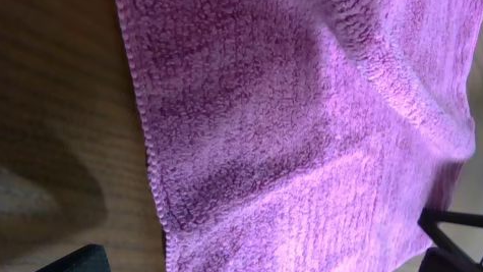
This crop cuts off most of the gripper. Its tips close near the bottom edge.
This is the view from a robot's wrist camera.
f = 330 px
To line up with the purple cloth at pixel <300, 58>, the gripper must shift right.
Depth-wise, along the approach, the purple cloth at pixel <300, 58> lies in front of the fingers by 0.077 meters.
